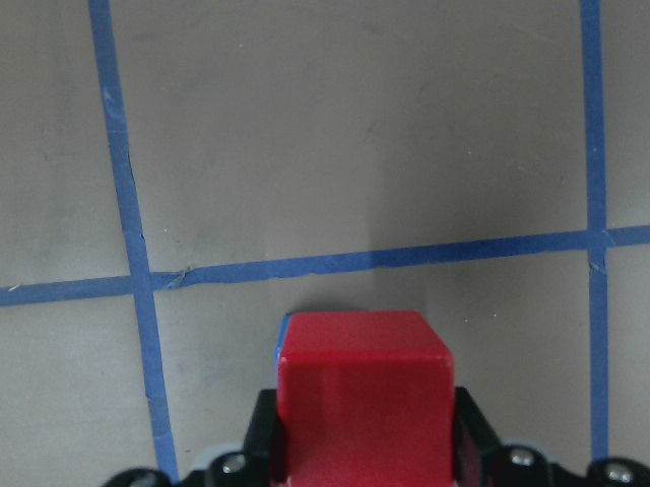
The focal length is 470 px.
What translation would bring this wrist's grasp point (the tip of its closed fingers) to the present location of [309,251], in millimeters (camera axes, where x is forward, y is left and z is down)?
(81, 21, -54)

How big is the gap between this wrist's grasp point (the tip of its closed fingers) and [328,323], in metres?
0.032

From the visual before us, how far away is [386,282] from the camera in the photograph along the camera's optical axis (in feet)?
0.802

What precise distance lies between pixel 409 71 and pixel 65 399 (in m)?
0.245

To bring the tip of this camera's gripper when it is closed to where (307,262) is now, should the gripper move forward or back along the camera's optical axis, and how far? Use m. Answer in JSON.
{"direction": "forward", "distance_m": 0.082}

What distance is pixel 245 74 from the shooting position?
22.9 centimetres

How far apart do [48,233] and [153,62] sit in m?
0.100

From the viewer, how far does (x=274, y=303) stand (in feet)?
0.802

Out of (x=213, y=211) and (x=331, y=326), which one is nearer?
(x=331, y=326)

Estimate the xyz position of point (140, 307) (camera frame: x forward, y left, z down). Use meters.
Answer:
(0.243, 0.096, 0.033)

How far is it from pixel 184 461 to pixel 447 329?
158mm

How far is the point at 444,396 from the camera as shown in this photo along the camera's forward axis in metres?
0.131

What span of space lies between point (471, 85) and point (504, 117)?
23 mm

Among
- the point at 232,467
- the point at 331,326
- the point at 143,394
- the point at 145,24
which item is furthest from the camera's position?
the point at 143,394

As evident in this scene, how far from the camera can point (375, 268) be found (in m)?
0.243

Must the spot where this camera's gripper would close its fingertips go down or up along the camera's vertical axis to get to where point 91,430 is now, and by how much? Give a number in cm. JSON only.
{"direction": "down", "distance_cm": 4.2}

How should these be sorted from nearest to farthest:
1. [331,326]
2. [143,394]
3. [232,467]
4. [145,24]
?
[232,467], [331,326], [145,24], [143,394]

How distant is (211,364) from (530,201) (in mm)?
185

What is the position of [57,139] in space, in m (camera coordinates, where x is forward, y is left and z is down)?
(0.231, 0.132, -0.051)

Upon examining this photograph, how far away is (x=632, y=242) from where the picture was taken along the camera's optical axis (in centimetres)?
24.5

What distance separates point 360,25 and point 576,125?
11.9cm

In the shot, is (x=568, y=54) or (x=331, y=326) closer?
(x=331, y=326)

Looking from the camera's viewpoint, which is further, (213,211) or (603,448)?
(603,448)

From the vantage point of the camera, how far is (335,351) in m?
0.131

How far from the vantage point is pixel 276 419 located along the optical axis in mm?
138

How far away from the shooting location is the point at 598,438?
0.851 feet

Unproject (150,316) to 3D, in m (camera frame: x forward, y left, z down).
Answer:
(0.243, 0.091, 0.037)
